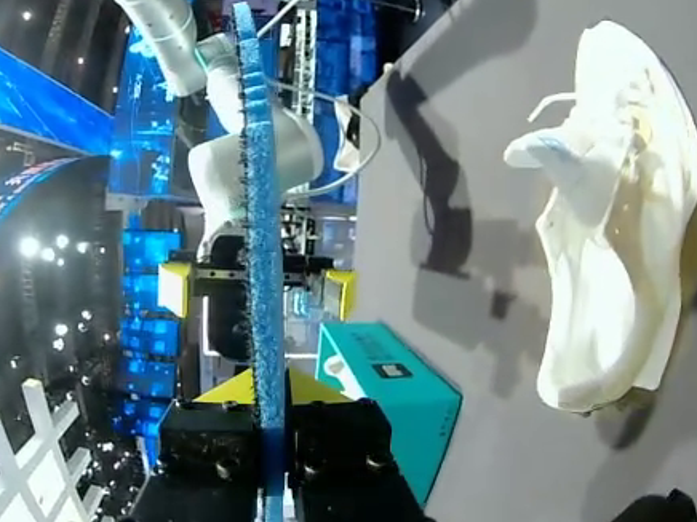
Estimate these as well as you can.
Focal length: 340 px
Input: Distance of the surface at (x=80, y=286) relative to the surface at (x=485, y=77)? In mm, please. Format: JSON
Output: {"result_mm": 6533}
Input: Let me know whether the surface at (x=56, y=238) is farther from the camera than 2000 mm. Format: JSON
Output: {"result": true}
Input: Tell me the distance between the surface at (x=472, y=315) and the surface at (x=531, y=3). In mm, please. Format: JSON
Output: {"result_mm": 416}
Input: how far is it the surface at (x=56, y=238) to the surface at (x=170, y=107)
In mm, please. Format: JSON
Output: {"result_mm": 3848}
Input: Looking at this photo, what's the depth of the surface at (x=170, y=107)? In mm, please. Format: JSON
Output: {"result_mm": 2151}
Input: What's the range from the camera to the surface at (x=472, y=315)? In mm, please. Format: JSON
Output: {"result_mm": 447}
